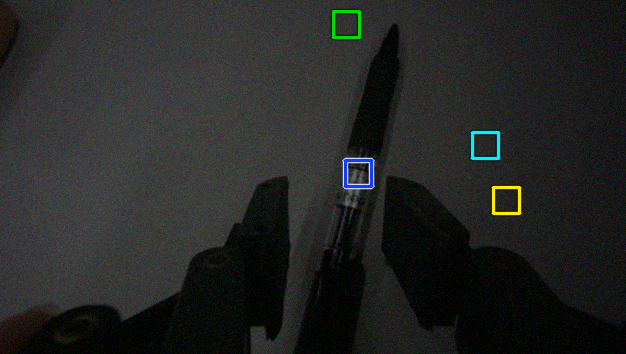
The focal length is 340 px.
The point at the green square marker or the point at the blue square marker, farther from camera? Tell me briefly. The point at the green square marker, it's more distant.
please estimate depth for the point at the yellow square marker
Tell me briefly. The camera is 4.5 inches from the point at the yellow square marker.
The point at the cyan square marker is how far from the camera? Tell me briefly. It's about 4.7 inches away.
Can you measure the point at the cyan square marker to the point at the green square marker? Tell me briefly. Close to 3.0 inches.
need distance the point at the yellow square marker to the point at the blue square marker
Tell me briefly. About 2.0 inches.
